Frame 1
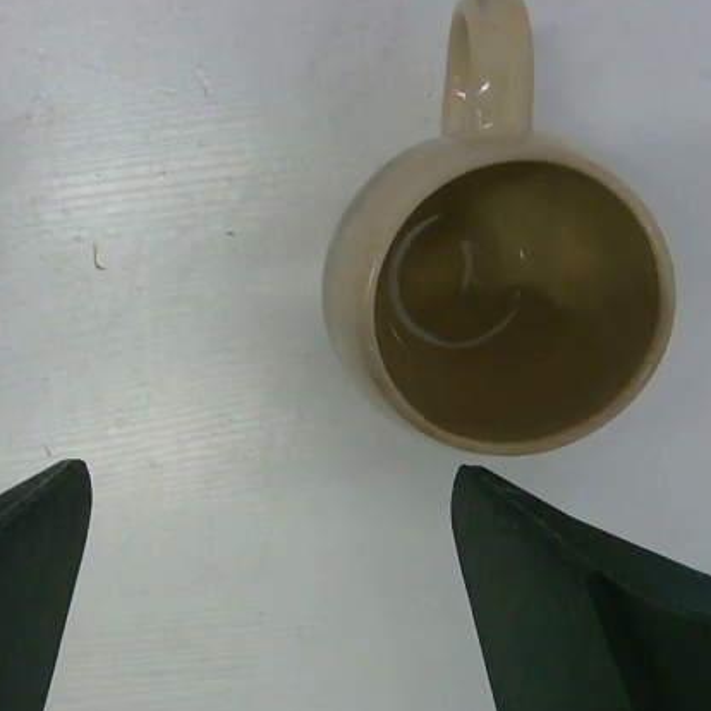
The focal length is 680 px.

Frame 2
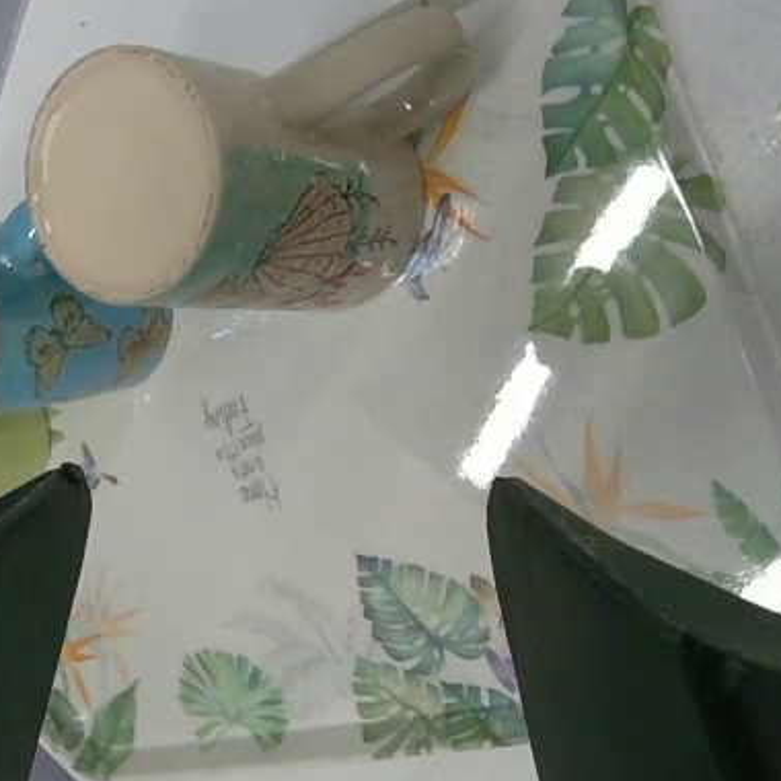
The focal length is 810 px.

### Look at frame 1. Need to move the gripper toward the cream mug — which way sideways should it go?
Right.

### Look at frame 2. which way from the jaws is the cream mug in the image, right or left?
Left.

